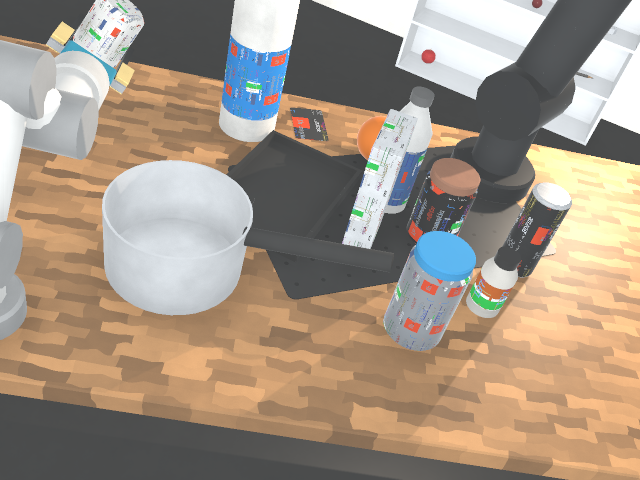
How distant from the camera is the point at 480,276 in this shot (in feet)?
2.970

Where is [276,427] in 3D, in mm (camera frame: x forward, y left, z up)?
(762, 46, -199)

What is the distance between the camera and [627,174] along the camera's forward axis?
49.48 inches

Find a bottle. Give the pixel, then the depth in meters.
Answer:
(494, 283), 0.888 meters

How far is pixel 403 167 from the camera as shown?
0.983 meters

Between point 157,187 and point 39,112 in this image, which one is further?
point 157,187

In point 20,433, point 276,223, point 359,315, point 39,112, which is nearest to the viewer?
point 39,112

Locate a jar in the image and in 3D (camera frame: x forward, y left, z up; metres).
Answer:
(429, 290), at (0.788, -0.120, -0.056)

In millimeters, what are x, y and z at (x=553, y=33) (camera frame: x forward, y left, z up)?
(949, -309, 274)

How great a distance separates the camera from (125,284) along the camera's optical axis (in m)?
0.809

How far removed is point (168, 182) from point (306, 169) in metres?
0.245

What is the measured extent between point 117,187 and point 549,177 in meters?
0.719

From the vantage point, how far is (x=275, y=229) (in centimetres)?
96.1

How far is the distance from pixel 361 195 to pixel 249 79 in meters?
0.274

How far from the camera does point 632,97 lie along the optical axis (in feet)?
10.119

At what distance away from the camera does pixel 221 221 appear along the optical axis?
0.920 meters

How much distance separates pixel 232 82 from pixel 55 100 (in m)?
0.361

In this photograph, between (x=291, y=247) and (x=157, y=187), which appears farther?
(x=157, y=187)

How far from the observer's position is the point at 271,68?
40.04 inches
